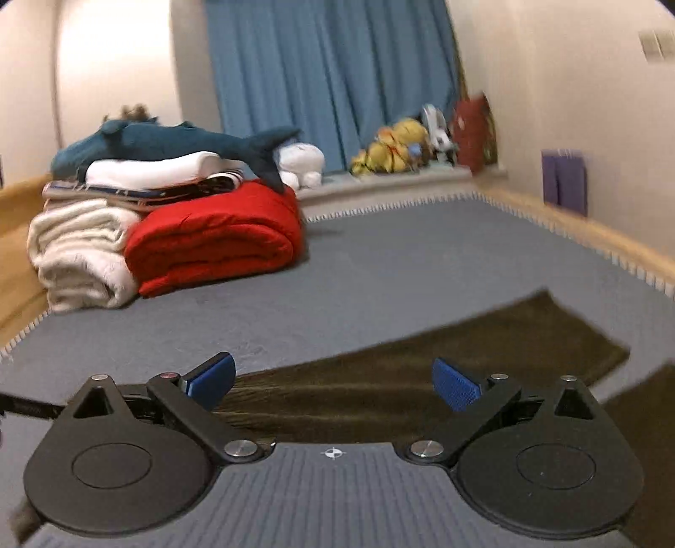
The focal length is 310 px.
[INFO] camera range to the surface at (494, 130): 1221 millimeters
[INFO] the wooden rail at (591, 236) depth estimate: 661 millimeters
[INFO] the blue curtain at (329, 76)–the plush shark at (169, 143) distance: 1232 millimeters
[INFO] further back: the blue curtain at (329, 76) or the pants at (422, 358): the blue curtain
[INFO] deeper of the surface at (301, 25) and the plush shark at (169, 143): the surface at (301, 25)
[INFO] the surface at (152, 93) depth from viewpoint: 1101 millimeters
